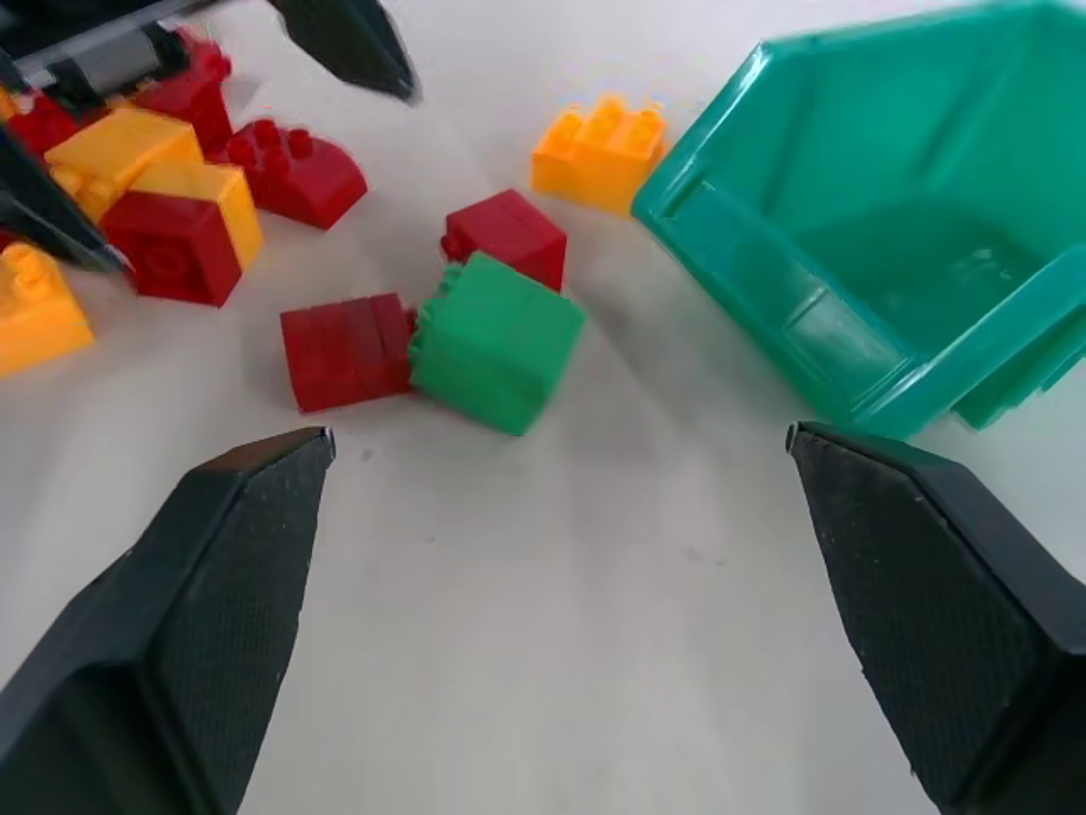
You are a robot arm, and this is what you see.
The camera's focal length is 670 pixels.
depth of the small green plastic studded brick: 7.2 in.
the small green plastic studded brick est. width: 1.7 in.
